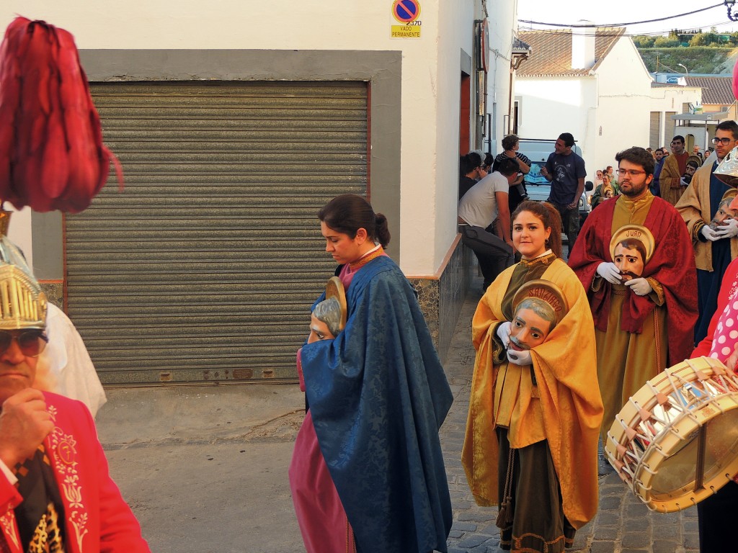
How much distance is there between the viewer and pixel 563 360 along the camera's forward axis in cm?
459

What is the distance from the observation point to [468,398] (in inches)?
312

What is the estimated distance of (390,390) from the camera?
4.12 m

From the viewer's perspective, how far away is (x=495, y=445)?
194 inches

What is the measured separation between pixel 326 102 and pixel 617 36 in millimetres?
44859

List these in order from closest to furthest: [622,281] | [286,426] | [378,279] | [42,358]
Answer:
[42,358] < [378,279] < [622,281] < [286,426]

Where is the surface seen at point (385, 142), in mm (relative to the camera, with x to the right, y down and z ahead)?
(131, -1089, 7523)

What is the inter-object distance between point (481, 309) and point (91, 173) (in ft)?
11.5

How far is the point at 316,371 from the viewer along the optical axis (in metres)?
4.12

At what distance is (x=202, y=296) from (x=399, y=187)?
1.85m

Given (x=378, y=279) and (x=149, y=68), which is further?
(x=149, y=68)

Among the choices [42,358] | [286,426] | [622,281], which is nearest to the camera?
[42,358]

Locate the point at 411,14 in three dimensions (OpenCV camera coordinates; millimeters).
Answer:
(336, -2086, 7391)

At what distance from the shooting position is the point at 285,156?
764 cm

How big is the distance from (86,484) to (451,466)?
15.5ft

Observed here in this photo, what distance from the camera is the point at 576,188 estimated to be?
14000 millimetres

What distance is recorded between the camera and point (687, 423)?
3010 millimetres

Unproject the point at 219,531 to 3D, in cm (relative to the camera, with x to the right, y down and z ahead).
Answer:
(-86, 147, 534)

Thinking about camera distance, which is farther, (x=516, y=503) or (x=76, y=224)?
(x=76, y=224)

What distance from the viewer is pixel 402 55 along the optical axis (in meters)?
7.46

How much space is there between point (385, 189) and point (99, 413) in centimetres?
288

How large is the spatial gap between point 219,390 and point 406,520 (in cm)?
371

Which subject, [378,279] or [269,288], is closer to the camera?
[378,279]
